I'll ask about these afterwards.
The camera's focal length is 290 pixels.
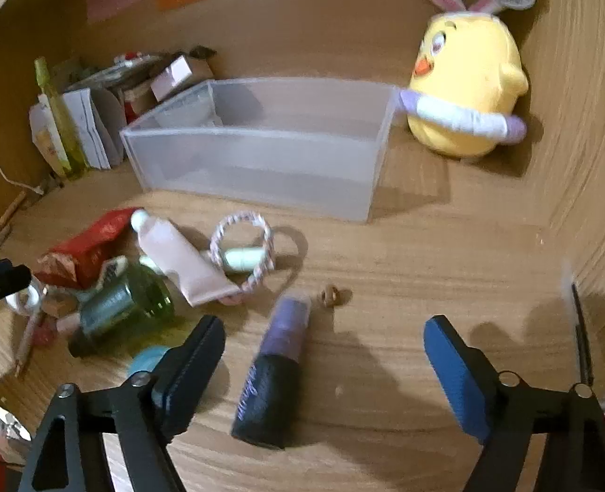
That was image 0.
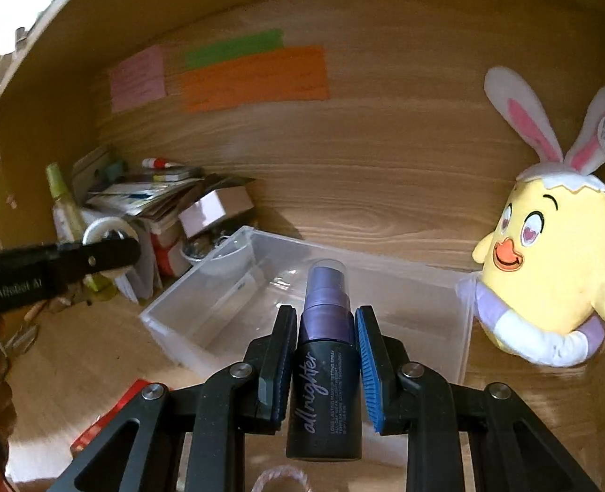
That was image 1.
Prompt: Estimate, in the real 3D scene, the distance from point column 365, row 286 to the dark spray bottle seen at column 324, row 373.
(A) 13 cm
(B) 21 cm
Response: B

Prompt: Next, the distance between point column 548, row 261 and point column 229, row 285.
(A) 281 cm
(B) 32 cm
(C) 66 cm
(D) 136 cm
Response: B

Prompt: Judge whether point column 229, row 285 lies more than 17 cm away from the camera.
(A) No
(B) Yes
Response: B

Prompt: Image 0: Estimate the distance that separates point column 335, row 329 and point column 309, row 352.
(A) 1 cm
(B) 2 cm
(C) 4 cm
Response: B

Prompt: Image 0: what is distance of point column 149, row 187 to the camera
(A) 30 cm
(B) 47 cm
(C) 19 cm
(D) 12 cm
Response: A

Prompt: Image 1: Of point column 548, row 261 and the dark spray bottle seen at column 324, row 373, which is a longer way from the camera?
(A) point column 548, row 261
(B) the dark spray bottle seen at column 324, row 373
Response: A

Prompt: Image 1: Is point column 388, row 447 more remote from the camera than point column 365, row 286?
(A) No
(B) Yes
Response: A

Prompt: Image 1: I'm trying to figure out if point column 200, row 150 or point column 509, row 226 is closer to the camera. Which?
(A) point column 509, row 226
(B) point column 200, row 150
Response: A

